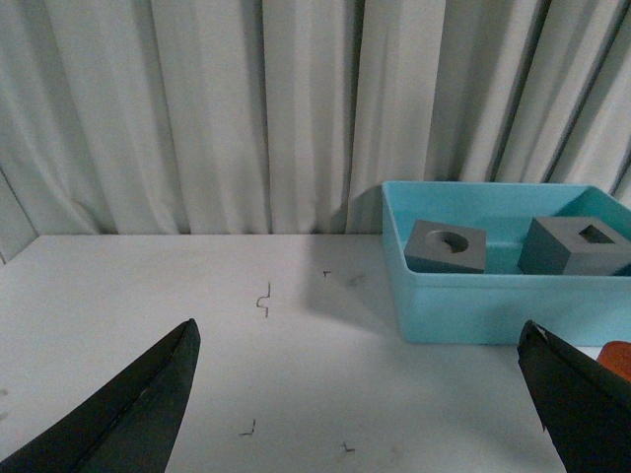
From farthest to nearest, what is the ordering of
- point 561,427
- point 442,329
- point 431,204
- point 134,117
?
point 431,204 → point 134,117 → point 442,329 → point 561,427

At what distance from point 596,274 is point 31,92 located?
0.748m

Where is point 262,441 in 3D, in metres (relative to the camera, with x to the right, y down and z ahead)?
(-0.047, 0.178, 0.348)

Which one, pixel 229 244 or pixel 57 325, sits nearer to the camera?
pixel 57 325

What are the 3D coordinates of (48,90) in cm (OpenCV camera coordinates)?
(-35.0, -20.0, 51.1)

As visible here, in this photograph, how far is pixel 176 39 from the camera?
477 mm

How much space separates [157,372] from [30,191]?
645mm

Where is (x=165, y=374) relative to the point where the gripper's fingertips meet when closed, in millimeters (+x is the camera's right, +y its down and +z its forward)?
(-40, 6, -21)

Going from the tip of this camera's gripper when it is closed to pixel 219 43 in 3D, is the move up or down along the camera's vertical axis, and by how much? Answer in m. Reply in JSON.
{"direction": "up", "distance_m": 0.267}

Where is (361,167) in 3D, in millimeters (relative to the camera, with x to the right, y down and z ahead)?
(67, -109, 572)

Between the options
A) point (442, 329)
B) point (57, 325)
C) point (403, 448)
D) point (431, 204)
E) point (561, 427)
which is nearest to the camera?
point (561, 427)

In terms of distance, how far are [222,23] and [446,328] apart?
443mm

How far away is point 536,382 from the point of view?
0.092 m

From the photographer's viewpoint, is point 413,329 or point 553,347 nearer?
point 553,347

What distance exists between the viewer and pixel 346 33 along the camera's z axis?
48.4 cm

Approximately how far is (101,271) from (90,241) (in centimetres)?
9.5

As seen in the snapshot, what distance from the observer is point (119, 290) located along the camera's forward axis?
0.525 metres

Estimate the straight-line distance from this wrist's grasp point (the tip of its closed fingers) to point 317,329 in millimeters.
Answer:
376

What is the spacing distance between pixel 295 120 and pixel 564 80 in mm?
358

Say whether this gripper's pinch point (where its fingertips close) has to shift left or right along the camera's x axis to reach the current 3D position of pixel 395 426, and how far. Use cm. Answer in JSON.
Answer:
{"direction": "right", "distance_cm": 6.5}

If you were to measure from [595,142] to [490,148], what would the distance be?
149 mm

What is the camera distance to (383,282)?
54.2cm

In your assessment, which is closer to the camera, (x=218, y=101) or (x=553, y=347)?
(x=553, y=347)

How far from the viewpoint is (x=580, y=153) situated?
570 millimetres

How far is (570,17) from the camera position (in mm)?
473

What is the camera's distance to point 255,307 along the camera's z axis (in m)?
0.500

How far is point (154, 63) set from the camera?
1.658ft
